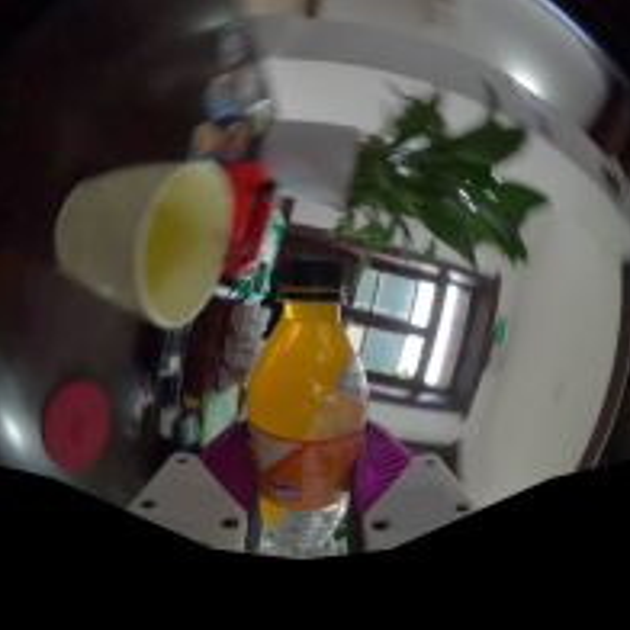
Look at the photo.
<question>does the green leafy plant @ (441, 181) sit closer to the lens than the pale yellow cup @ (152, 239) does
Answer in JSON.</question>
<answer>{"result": false}</answer>
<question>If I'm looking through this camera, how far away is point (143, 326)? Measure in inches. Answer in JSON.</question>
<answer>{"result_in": 9.6}</answer>
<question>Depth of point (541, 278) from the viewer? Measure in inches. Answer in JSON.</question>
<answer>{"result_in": 100.2}</answer>
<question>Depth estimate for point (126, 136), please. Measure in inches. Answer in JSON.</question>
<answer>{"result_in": 5.5}</answer>
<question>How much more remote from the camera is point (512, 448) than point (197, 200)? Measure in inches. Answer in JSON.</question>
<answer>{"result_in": 83.3}</answer>
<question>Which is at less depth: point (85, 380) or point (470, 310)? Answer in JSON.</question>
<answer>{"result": "point (85, 380)"}</answer>
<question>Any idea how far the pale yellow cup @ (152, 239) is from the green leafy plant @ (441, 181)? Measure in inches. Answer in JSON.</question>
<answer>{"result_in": 15.1}</answer>
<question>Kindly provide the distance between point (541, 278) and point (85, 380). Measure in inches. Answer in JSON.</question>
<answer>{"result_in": 151.0}</answer>
